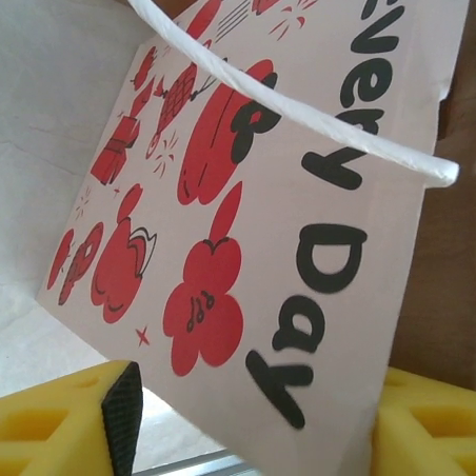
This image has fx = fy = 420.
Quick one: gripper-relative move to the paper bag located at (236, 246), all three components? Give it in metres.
left 0.00 m, up 0.02 m and forward 0.03 m
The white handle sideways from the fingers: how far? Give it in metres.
right 0.04 m
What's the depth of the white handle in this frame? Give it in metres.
approx. 0.07 m
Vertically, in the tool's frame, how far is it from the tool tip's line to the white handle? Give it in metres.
up 0.05 m
